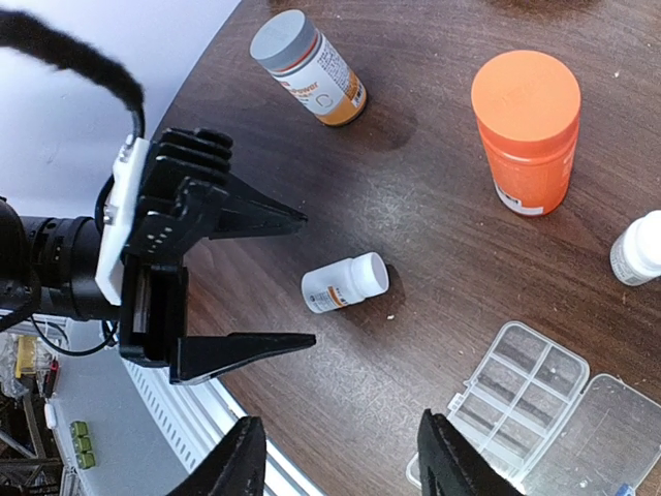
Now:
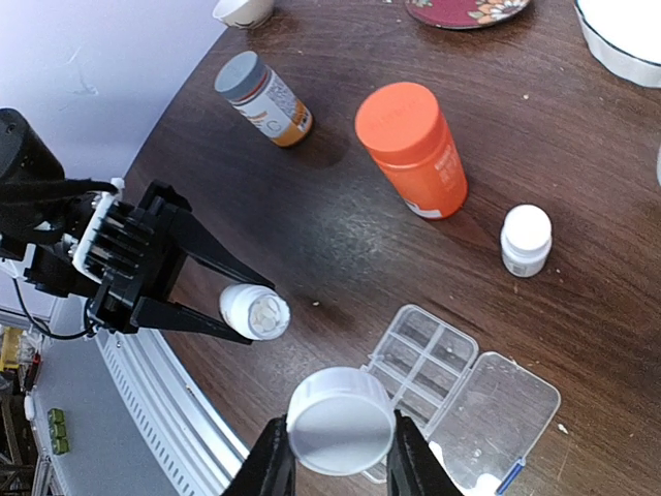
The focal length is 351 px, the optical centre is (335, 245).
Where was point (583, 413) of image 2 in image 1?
out of view
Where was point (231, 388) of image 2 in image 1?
[286, 413]
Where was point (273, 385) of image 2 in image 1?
[339, 413]
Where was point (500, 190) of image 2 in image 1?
[602, 183]
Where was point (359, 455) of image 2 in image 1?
moved
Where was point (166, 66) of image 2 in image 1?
[178, 41]
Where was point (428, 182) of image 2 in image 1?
[549, 178]
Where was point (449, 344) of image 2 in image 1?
[554, 364]
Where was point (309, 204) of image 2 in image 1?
[372, 194]
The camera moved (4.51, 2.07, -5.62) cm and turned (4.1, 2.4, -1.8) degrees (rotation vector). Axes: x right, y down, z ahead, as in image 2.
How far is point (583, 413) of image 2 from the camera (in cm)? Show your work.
Same point in image 1: out of view, so can't triangulate
Depth ≈ 17.9 cm
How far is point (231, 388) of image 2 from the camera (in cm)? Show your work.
Same point in image 1: (286, 413)
Lens distortion: too large to triangulate
Depth ≈ 31.8 cm
